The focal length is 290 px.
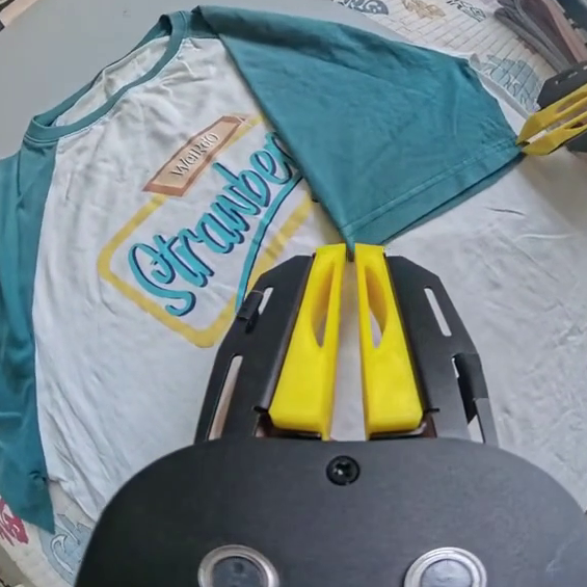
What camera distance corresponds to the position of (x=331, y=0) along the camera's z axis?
330mm

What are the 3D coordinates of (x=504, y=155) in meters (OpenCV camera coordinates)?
(0.243, -0.156, 0.253)

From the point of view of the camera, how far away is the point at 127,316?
0.248 metres

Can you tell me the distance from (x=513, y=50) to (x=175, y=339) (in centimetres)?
70.5

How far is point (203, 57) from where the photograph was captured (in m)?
0.297

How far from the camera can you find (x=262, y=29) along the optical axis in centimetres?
29.5

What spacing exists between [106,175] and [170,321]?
0.179m

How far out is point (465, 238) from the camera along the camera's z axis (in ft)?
0.787

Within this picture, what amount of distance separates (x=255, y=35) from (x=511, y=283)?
1.460 ft

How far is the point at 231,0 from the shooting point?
1.095 ft

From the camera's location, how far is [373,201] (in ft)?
0.820

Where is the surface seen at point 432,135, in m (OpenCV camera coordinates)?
(0.148, -0.170, 0.260)

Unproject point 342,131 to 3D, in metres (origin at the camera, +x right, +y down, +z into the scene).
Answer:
(0.046, -0.165, 0.265)

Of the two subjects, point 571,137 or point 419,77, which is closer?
point 571,137

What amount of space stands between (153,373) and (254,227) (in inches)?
6.08

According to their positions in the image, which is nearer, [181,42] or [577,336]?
[577,336]

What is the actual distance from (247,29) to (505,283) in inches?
18.01

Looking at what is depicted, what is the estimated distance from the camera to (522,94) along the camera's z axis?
29.2cm

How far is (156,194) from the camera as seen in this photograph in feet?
0.869

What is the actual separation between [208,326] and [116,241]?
127mm
